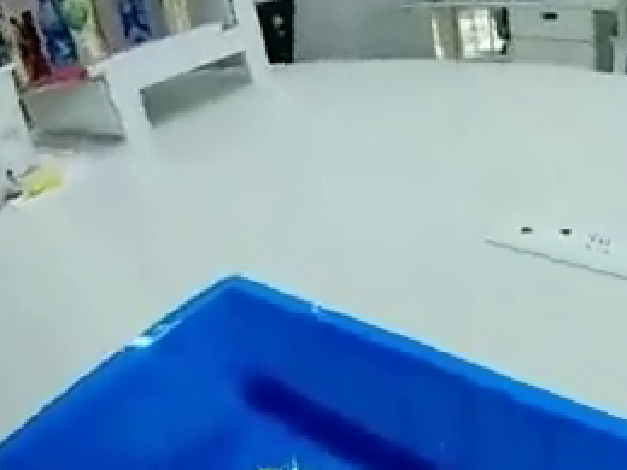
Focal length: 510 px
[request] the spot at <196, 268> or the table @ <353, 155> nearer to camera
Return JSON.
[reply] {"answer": "spot at <196, 268>"}
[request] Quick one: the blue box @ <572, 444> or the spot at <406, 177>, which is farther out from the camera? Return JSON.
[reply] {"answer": "spot at <406, 177>"}
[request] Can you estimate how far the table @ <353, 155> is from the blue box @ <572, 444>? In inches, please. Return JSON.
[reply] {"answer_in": 19.0}
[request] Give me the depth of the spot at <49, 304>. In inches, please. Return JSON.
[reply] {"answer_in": 17.5}
